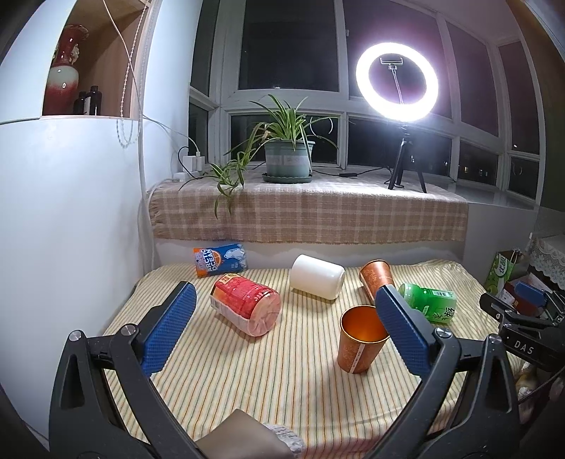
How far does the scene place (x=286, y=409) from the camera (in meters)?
0.19

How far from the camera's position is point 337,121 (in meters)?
1.13

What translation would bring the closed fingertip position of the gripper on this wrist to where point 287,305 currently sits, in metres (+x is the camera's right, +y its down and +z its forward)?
(0.007, 0.121, 0.265)

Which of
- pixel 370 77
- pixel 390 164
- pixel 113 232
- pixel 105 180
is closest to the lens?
pixel 105 180

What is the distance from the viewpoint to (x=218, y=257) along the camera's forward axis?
1.550 ft

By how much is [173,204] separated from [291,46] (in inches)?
45.54

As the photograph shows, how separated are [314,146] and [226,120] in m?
0.53

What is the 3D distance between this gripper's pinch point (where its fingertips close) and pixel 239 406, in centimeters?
20.8

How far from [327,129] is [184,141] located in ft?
2.65

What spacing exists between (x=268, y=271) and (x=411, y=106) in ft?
2.01

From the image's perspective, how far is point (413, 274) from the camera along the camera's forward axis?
0.47m

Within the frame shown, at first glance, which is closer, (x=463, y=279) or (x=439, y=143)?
(x=463, y=279)

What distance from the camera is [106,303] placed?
0.33 m

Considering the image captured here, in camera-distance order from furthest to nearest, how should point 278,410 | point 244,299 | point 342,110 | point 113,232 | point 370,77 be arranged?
point 342,110, point 370,77, point 113,232, point 244,299, point 278,410

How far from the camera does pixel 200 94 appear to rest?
0.79m

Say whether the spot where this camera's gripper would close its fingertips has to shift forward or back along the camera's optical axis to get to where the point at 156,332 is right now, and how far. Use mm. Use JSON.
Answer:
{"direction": "back", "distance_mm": 64}

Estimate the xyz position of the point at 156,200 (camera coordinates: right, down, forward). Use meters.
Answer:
(-0.328, -0.062, 0.494)

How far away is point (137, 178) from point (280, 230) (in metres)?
0.39

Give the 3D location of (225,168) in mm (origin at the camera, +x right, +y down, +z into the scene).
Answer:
(-128, -122, 459)

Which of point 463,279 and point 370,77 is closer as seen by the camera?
point 463,279

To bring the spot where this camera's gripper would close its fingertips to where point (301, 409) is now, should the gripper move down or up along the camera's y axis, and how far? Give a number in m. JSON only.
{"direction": "down", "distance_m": 0.190}

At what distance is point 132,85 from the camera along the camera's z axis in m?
0.36

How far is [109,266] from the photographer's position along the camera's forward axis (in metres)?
0.36

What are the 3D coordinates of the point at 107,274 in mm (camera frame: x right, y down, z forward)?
(-381, 110, 346)

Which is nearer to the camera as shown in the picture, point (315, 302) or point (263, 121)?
point (315, 302)

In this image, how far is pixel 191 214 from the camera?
505 millimetres

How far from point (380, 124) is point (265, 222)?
1070mm
